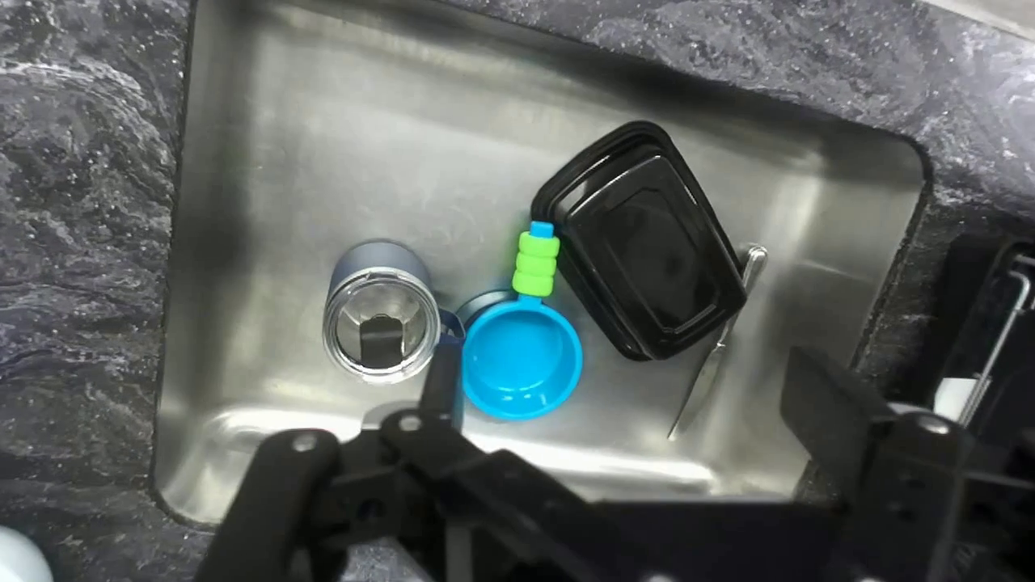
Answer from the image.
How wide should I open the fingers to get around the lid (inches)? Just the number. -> 3.4
